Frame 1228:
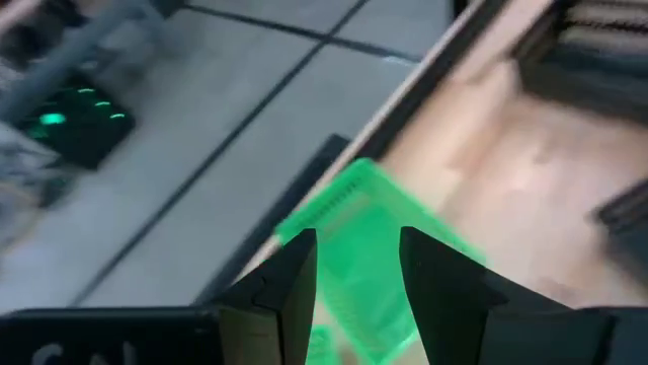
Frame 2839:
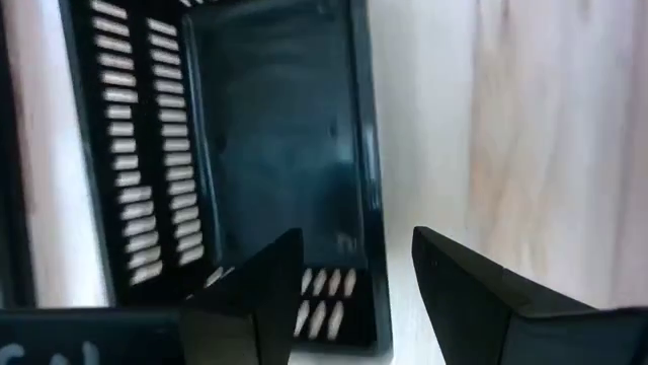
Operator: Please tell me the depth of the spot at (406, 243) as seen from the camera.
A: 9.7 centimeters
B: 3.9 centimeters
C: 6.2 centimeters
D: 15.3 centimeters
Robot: D
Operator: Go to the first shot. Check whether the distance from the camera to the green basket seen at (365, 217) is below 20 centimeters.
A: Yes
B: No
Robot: B
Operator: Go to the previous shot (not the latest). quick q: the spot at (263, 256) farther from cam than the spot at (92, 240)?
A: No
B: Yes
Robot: A
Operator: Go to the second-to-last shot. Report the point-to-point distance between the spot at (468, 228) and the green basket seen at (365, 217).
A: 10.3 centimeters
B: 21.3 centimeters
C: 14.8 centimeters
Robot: A
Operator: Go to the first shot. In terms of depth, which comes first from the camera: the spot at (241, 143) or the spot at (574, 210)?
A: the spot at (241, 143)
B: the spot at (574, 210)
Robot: B
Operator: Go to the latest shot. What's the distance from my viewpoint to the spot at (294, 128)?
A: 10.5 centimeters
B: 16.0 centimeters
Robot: B
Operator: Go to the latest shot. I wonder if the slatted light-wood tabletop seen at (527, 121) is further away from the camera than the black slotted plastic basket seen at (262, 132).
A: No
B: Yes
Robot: A
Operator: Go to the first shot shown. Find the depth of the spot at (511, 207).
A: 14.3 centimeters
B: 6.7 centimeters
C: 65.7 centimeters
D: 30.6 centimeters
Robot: D
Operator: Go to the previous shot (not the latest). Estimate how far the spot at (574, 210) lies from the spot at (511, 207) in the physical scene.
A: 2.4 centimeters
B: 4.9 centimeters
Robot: B
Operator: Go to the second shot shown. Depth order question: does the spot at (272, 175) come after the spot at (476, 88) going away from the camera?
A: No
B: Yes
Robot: B
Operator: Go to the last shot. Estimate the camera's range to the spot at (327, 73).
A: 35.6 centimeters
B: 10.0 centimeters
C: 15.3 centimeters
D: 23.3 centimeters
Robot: C
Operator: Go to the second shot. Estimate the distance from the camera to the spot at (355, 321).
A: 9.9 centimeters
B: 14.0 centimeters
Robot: B
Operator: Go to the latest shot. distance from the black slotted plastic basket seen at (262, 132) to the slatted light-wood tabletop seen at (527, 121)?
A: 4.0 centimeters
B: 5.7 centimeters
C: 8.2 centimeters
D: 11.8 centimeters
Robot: D
